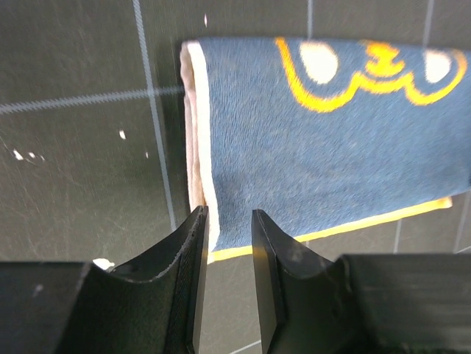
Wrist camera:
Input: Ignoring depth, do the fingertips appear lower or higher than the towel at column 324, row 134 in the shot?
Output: Lower.
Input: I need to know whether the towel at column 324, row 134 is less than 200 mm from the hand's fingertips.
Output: Yes.
